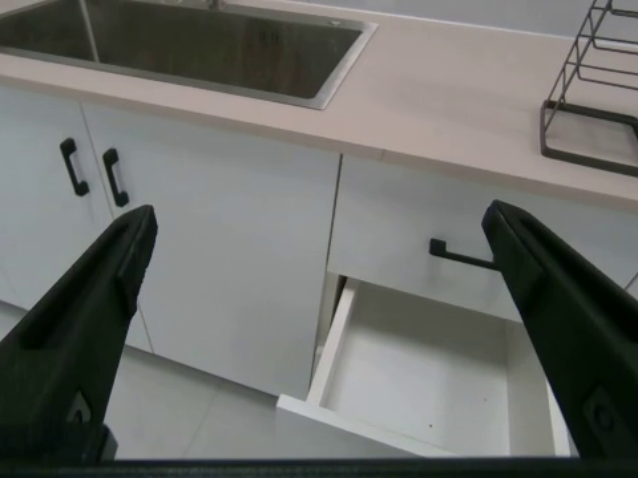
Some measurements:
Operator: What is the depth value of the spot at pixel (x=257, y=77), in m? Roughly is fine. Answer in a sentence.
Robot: The z-distance from the camera to the spot at pixel (x=257, y=77) is 0.96 m.
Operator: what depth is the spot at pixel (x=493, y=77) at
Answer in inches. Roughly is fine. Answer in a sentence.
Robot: The spot at pixel (x=493, y=77) is at a depth of 29 in.
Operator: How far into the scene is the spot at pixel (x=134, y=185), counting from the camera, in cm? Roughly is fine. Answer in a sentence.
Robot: From the lens, the spot at pixel (x=134, y=185) is about 67 cm away.
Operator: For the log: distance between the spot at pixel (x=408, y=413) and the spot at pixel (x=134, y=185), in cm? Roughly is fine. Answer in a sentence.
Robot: The spot at pixel (x=408, y=413) and the spot at pixel (x=134, y=185) sit about 57 cm from each other.
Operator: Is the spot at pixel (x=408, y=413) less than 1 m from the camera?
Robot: yes
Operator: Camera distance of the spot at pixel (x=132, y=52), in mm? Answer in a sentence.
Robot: From the viewpoint of this photo, the spot at pixel (x=132, y=52) is 995 mm away.
